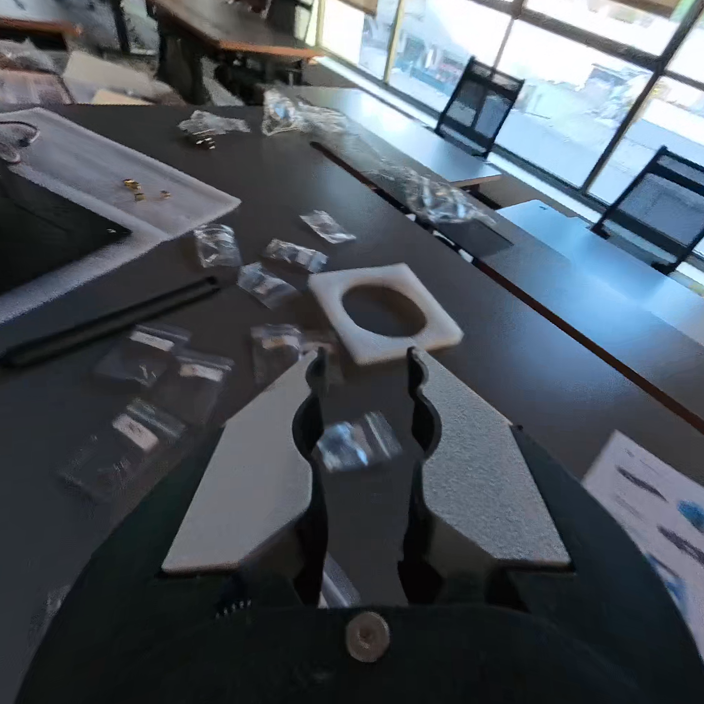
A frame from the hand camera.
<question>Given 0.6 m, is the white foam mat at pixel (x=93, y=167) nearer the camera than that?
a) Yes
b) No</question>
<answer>a)</answer>
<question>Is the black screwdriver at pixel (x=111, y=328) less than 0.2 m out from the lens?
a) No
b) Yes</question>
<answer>a)</answer>
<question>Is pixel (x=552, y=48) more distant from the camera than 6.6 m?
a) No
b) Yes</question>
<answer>a)</answer>
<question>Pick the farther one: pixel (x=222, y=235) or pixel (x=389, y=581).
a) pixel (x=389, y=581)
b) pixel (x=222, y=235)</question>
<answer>b)</answer>
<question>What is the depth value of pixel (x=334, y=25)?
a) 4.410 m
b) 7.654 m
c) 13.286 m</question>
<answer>a)</answer>
